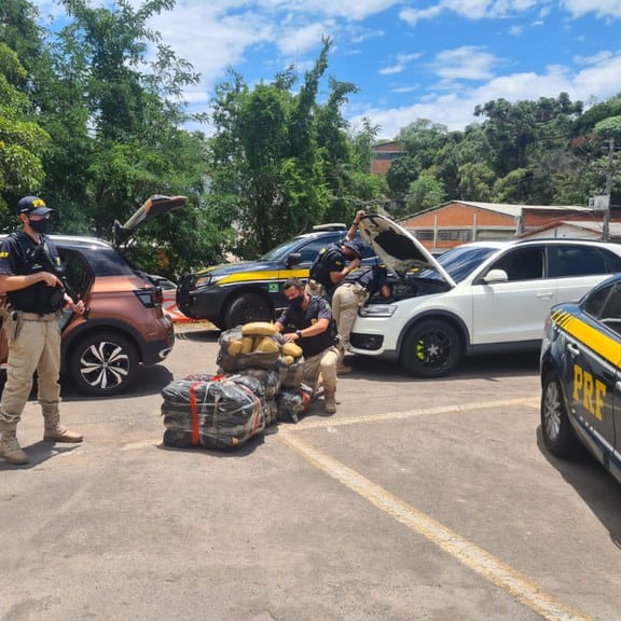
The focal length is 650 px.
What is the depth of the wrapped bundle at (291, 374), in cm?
597.3
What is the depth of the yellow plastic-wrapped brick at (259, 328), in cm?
557.0
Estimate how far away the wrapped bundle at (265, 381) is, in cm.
558.6
